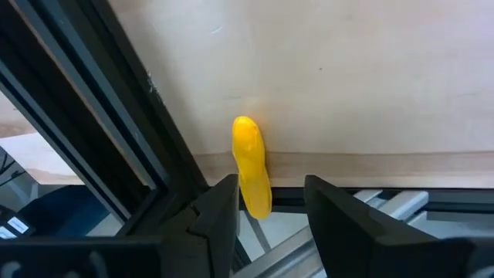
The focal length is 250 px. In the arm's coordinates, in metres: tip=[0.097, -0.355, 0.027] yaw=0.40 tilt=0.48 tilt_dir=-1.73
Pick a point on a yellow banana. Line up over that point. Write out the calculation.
Yellow banana: at (252, 167)
Where the gripper would land: (280, 154)
Offset right in the image ~ -0.012 m
Offset up in the image ~ -0.003 m
Image right, in the arm's axes = (cos(yaw), sin(yaw)) = (cos(0.40), sin(0.40)) = (0.921, 0.389)
Image up, in the arm's axes = (-sin(yaw), cos(yaw)) = (-0.389, 0.921)
Move = offset right * image right + offset up * image up = -0.012 * (0.921, 0.389) + (-0.003) * (-0.389, 0.921) = (-0.010, -0.007) m
Goal = tip + move = (0.097, -0.355) + (-0.010, -0.007) = (0.087, -0.362) m
Length of the move = sqrt((-0.010)**2 + (-0.007)**2) = 0.012 m
Lined up already (within 0.02 m)? 0.012 < 0.02, so yes
